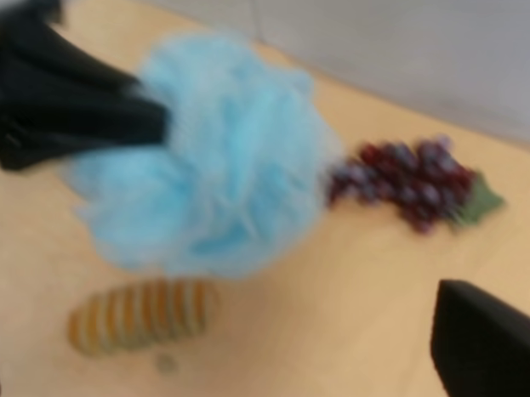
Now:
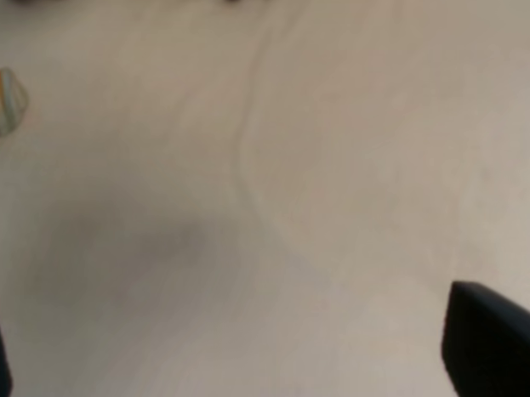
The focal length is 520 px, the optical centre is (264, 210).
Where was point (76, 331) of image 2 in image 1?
out of view
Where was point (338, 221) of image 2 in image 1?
out of view
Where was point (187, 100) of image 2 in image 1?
[362, 332]
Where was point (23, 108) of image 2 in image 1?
[217, 315]
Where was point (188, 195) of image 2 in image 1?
out of view
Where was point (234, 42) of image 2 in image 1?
[416, 278]
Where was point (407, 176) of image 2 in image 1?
out of view
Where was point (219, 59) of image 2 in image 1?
[399, 293]
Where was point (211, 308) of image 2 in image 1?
out of view
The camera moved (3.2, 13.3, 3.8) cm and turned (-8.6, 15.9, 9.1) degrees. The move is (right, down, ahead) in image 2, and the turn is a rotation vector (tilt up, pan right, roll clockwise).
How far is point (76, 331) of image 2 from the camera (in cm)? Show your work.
In image 1: out of view, so can't triangulate
Depth: about 39.4 cm
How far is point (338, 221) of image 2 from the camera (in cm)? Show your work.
In image 1: out of view, so can't triangulate
Depth: about 42.8 cm
